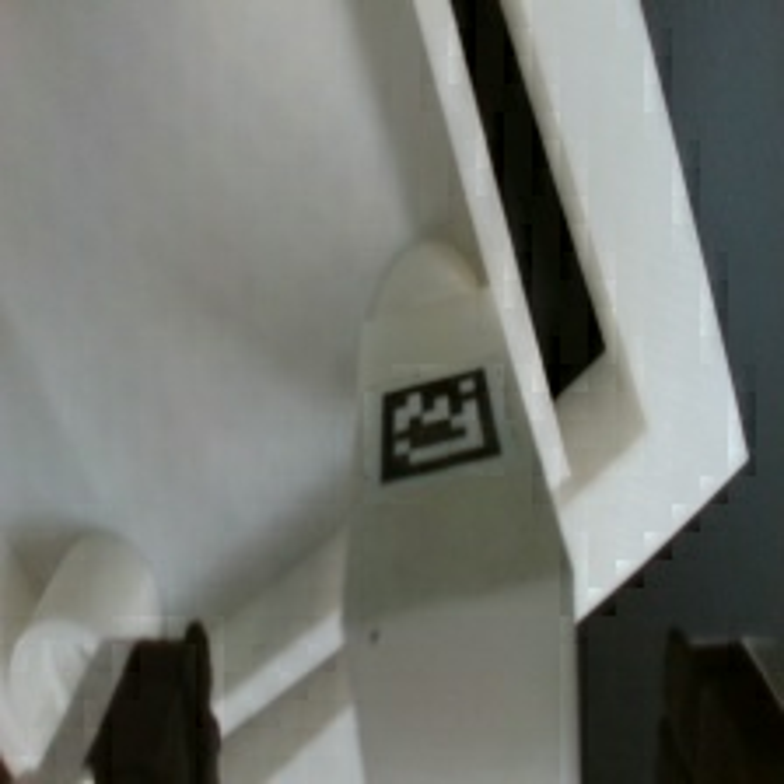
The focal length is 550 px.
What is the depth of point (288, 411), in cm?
16.2
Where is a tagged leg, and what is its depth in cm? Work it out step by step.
Location: (453, 526)
Edge pixels: (352, 520), (548, 509)
Size in pixels = √((548 − 352)² + (520 − 509)²) = 196 px
Real size ≈ 3.0 cm
Depth = focal length × real size / size in pixels = 550 × 3.0 / 196 = 8.4 cm
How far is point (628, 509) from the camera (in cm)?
14.1
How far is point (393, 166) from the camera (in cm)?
14.6
